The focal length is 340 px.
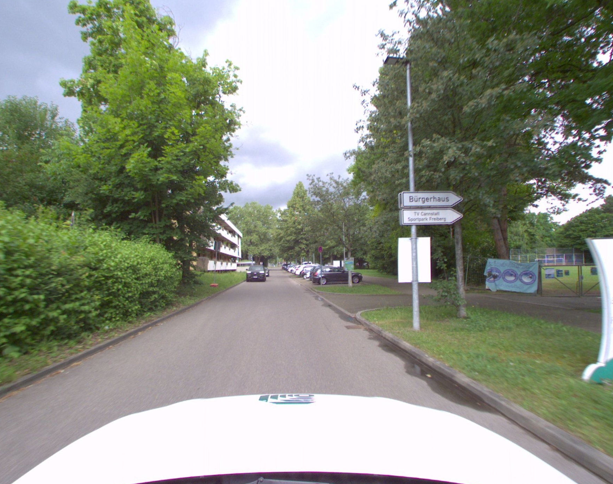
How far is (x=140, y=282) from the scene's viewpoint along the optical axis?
8.80m

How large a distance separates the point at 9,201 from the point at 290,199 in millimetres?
35768

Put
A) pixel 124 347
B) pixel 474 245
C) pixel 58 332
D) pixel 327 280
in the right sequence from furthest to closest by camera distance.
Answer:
pixel 327 280
pixel 474 245
pixel 124 347
pixel 58 332

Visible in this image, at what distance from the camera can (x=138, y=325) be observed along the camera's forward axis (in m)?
7.98

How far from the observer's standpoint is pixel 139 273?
8.90 metres

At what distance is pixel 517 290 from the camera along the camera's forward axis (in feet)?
64.2

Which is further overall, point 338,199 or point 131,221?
point 338,199

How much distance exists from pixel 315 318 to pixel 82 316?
20.3ft

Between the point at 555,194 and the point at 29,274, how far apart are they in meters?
25.8

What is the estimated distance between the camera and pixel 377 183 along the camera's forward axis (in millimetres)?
10302

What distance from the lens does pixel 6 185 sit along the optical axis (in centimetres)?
1365

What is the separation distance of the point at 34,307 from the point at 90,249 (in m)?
2.71

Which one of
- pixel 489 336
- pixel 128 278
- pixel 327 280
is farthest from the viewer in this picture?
pixel 327 280

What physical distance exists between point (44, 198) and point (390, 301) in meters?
15.6

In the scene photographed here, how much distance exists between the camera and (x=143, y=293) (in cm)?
929

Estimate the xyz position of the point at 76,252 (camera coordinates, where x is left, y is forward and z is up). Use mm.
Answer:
(4745, 6640, -206)

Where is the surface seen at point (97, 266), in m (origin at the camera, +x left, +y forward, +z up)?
(4.67, 7.21, -0.53)

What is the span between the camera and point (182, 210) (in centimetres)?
1411

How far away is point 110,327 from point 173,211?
895 cm

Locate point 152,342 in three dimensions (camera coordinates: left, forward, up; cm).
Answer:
(328, 681, -210)

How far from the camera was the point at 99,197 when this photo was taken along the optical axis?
42.2ft

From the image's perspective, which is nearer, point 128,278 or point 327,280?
point 128,278

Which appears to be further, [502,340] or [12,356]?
[502,340]
